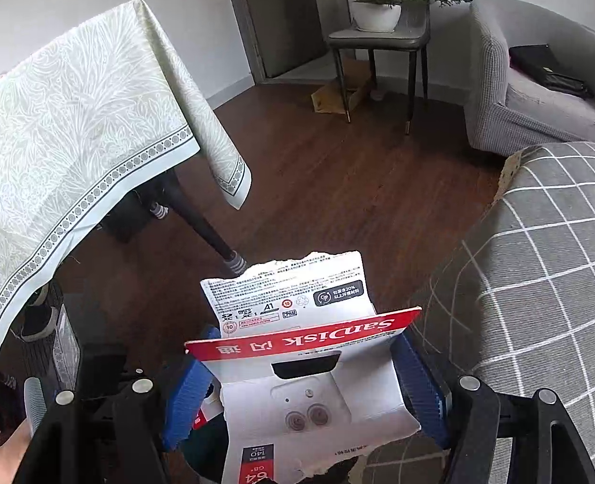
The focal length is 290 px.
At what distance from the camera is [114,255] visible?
1.032 meters

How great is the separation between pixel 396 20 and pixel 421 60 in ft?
0.976

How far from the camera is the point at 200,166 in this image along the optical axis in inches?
52.21

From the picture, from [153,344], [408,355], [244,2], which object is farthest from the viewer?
[244,2]

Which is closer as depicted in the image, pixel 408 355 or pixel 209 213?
pixel 408 355

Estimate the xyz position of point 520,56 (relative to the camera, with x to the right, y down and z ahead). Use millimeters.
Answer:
(881, -752, 721)

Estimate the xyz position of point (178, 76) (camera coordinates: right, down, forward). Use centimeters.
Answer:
(-18.8, -26.0, 37.8)

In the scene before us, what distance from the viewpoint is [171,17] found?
51.02 inches

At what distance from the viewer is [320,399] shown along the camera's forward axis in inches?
4.29

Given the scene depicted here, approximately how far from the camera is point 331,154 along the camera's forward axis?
1158 millimetres

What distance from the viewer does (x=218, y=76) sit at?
1.790 meters

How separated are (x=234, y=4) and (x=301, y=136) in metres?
1.363

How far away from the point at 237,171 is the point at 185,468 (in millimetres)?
672

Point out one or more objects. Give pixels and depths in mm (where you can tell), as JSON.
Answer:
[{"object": "grey armchair", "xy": [551, 107]}, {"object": "plant", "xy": [382, 23], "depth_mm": 961}, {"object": "pale cloth", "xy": [45, 156]}, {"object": "grey checked cloth", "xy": [567, 285]}]

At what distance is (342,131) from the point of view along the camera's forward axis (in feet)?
4.184

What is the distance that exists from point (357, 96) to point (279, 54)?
3.682 ft

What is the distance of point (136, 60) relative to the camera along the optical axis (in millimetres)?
317

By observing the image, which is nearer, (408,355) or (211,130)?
(408,355)
